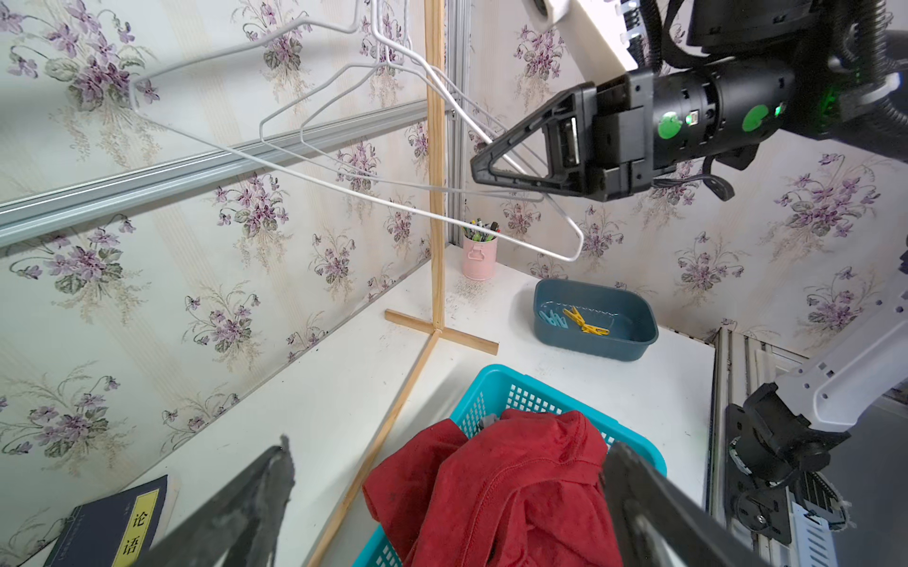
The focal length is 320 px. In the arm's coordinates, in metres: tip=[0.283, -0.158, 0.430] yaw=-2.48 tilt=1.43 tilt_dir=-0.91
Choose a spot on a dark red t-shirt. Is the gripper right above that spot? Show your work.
Dark red t-shirt: at (516, 485)
Spot straight below the gripper: below the image
Error right in the image: about 0.057 m
Error up in the image: about 0.088 m
Image right, in the arm's axes = (cos(yaw), sin(yaw)) = (cos(-2.48), sin(-2.48)) = (-0.789, -0.614)
Image up, in the arm's axes = (-sin(yaw), cos(yaw)) = (0.614, -0.789)
Move = error right * image right + error up * image up = 0.057 * (-0.789, -0.614) + 0.088 * (0.614, -0.789) = (0.009, -0.104) m
Goal = tip + move = (0.283, -0.158) + (0.009, -0.104) = (0.292, -0.262) m
Length of the move = sqrt(0.009^2 + (-0.104)^2) = 0.104 m
Lined up (within 0.02 m)? 0.104 >= 0.02, so no
